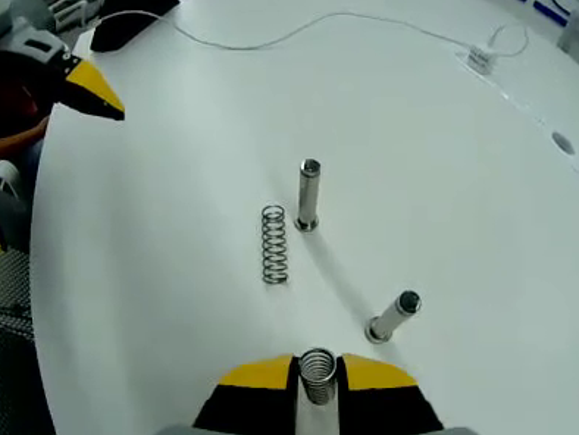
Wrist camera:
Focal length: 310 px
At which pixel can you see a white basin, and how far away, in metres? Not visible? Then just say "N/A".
N/A

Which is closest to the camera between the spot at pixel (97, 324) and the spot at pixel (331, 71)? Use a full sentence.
Between the spot at pixel (331, 71) and the spot at pixel (97, 324), the nearer to the camera turns out to be the spot at pixel (97, 324).

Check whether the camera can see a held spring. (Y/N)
Y.

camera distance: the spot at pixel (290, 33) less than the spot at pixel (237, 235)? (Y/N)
N.

